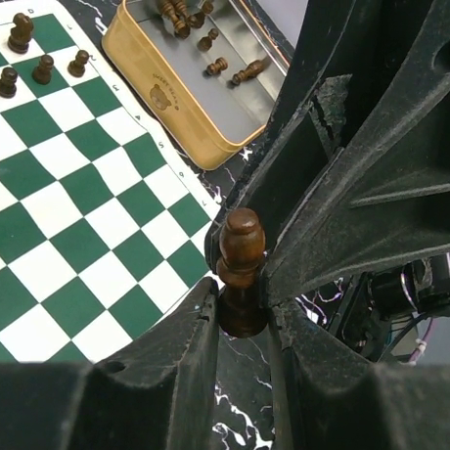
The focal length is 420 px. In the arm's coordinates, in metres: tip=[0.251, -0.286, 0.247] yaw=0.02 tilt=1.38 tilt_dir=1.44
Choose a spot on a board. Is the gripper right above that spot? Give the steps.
Board: at (30, 209)
Spot straight below the gripper: (243, 289)
Error right in the image ≈ -0.047 m
Error up in the image ≈ 0.121 m
Image right, in the arm's axes = (cos(yaw), sin(yaw)) = (cos(0.02), sin(0.02)) = (1.000, 0.020)
Image up, in the arm's axes = (-sin(yaw), cos(yaw)) = (-0.020, 1.000)
Move = error right × image right + error up × image up = -0.047 × (1.000, 0.020) + 0.121 × (-0.020, 1.000) = (-0.049, 0.120) m
Target = tip + move = (0.251, -0.286) + (-0.049, 0.120) = (0.202, -0.166) m
Length of the move = √((-0.049)² + 0.120²) = 0.130 m
Lined up (within 0.02 m)? 0.130 ≥ 0.02, so no
